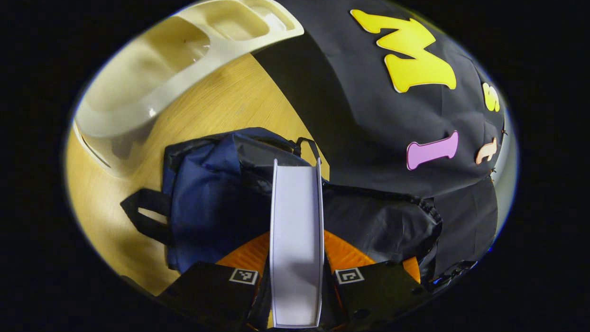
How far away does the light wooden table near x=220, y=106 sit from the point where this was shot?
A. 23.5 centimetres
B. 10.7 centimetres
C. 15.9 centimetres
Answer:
A
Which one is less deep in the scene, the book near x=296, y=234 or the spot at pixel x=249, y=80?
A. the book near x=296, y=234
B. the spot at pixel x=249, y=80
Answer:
A
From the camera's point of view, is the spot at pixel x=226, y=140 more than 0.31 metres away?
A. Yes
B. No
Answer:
B
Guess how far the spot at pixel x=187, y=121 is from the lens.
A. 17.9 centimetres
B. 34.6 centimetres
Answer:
A
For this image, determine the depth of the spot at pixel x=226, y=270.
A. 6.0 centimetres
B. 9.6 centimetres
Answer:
A
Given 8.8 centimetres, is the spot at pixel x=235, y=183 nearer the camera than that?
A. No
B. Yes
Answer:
A
